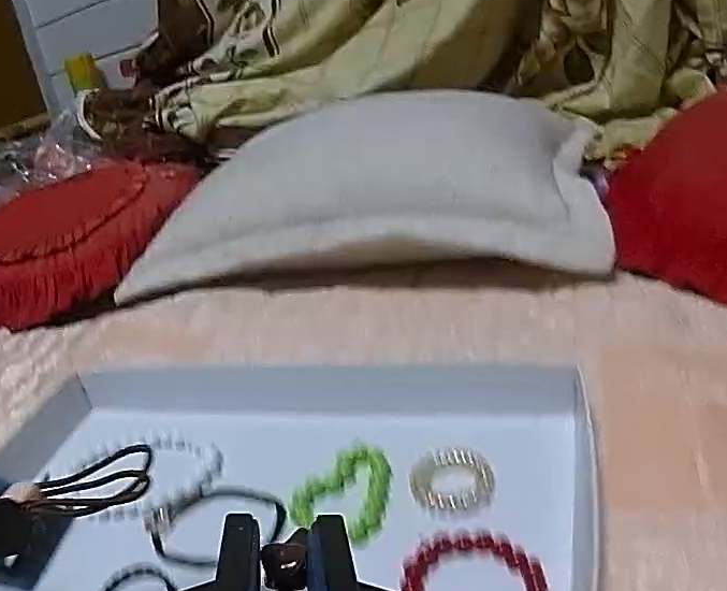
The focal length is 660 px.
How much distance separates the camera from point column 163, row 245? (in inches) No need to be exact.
~23 in
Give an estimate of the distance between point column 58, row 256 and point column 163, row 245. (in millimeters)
~118 mm
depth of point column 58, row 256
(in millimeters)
~601 mm
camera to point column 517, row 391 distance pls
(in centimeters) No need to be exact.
~36 cm
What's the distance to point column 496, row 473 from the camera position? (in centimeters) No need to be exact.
~33 cm
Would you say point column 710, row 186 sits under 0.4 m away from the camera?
No
